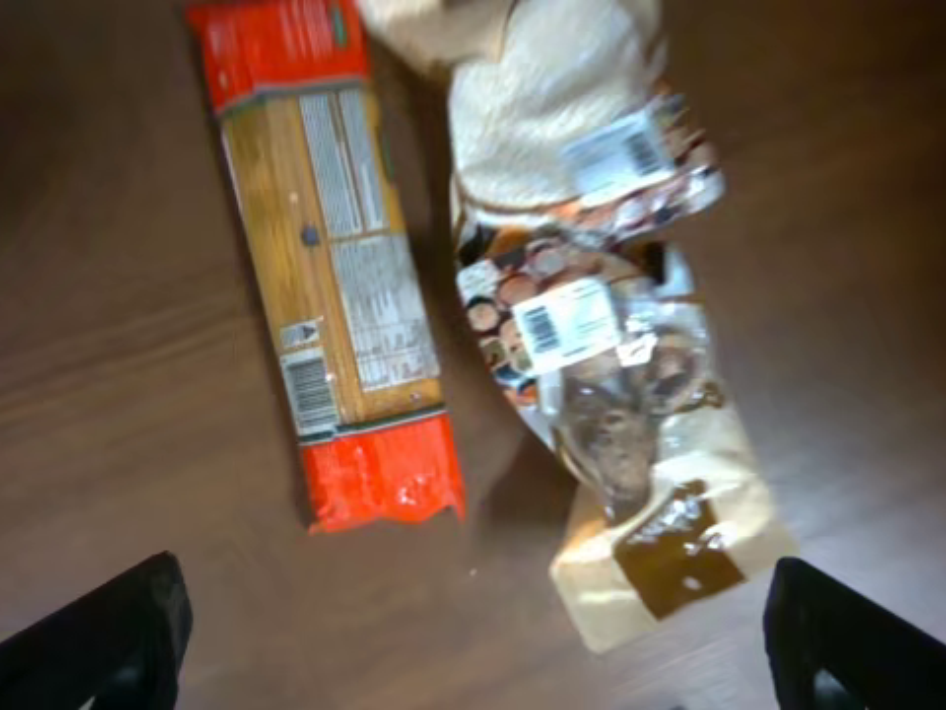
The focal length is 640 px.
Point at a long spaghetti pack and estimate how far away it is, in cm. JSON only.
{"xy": [280, 46], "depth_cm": 33.0}
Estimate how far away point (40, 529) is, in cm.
36.0
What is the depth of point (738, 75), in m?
0.384
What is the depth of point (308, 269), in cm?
33.4
